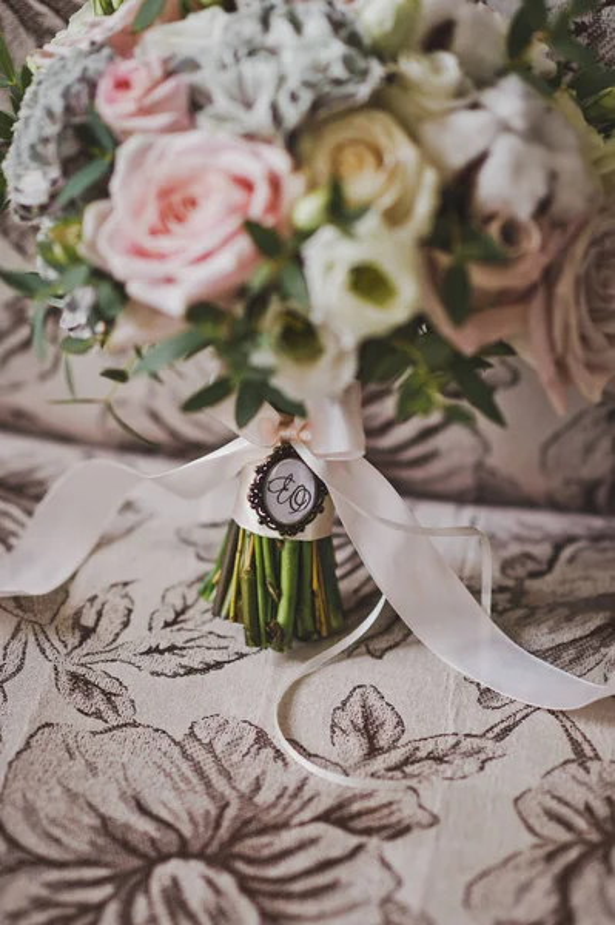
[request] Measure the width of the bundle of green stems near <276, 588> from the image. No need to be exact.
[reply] 0.04 m.
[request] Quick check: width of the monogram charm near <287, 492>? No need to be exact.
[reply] 0.03 m.
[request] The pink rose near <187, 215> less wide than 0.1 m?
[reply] Yep.
